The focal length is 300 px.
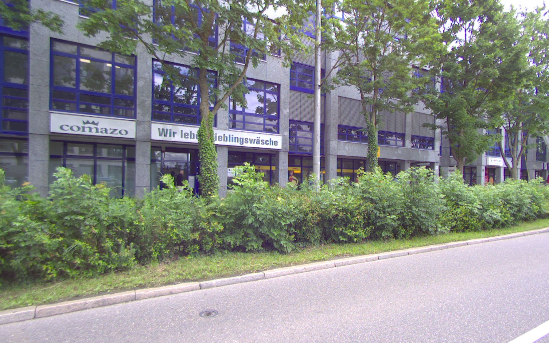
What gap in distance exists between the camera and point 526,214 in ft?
39.0

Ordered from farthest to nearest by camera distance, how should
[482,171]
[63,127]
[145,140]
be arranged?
[482,171]
[145,140]
[63,127]

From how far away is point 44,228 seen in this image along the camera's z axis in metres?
4.13

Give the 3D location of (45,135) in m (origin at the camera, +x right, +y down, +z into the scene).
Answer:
(-8.99, -1.36, 12.00)

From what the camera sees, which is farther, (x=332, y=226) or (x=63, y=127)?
(x=63, y=127)

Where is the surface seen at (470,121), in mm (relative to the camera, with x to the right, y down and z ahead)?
(12775, -3116, 19620)

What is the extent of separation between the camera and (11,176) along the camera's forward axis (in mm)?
13797

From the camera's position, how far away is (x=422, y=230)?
8.47 m

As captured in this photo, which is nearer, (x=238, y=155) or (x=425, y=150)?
(x=238, y=155)

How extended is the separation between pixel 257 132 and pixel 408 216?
33.2ft

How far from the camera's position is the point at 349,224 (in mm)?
6921

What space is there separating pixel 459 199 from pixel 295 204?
6.09m

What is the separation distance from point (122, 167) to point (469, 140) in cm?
2002

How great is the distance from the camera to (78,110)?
12604 mm

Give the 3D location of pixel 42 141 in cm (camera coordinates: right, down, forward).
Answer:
(-906, -113, 1193)

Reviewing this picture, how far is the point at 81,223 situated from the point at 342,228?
5.02m

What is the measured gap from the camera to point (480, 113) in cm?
2325

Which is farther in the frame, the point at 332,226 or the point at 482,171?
the point at 482,171

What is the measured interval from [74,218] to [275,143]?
13.2m

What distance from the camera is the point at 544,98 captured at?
20669 mm

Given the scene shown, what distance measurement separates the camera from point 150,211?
4.91m

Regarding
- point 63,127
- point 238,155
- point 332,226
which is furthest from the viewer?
point 238,155

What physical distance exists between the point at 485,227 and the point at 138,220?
10.5m
